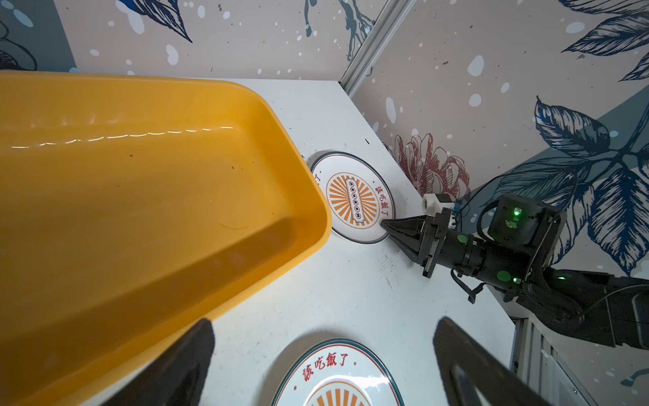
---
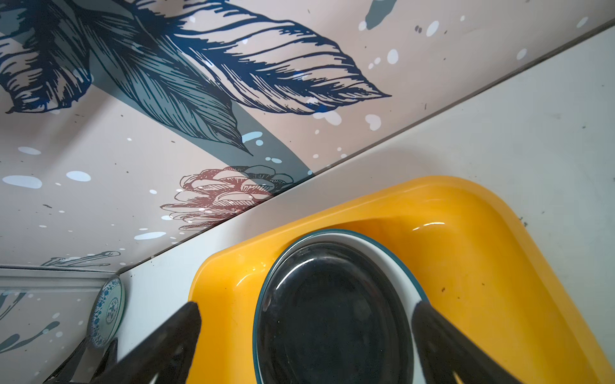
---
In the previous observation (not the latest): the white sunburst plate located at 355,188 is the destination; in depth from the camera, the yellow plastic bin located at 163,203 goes farther
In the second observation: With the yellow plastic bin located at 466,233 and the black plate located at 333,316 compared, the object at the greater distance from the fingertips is the yellow plastic bin.
